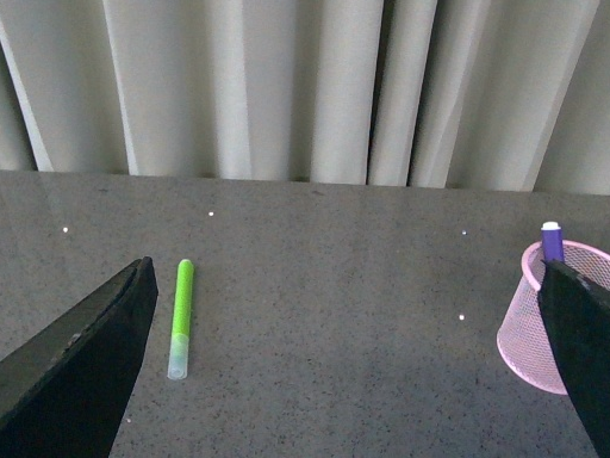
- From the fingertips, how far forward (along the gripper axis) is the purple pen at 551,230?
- 239 millimetres
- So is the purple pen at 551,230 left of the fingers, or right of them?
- right
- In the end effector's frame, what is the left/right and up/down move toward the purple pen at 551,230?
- 199 millimetres to the right, then 163 millimetres down
